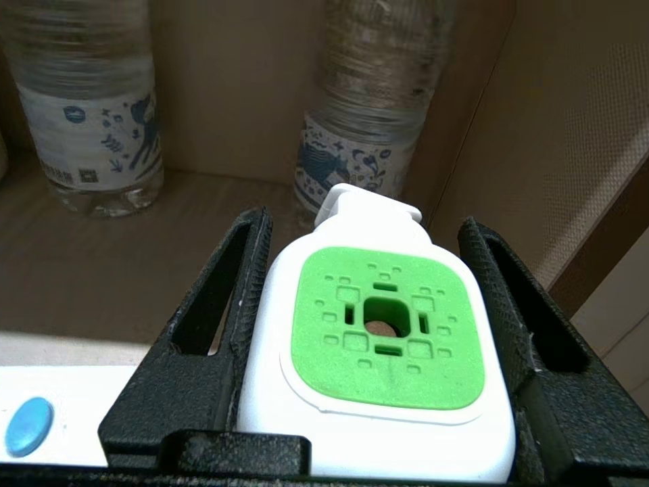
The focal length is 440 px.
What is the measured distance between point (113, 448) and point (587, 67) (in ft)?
0.574

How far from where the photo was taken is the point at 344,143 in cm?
23.1

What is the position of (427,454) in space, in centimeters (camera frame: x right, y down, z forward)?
(1.6, 3.3, 6.8)

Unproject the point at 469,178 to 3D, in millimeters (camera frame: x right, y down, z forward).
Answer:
(79, -36, 241)

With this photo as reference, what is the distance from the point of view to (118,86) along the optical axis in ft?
0.722

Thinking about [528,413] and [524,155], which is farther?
[524,155]

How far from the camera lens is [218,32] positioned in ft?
0.811

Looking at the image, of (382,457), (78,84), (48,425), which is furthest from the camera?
(78,84)

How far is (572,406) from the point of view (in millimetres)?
71

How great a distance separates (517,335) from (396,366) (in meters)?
0.027

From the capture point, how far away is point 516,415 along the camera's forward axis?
78 mm

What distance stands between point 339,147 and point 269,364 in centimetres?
17.5

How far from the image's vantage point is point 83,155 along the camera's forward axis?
9.16 inches

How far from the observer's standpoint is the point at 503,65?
21.9cm

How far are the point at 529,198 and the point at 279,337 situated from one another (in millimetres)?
140

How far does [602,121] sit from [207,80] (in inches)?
8.37

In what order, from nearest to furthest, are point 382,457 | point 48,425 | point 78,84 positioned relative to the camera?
point 382,457, point 48,425, point 78,84

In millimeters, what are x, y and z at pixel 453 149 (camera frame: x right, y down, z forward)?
(79, -58, 271)

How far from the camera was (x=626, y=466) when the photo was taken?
0.205 ft

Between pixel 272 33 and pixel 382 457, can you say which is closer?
pixel 382 457

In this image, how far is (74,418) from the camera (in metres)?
0.155

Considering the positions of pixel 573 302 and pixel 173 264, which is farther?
pixel 173 264

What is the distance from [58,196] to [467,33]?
0.250m
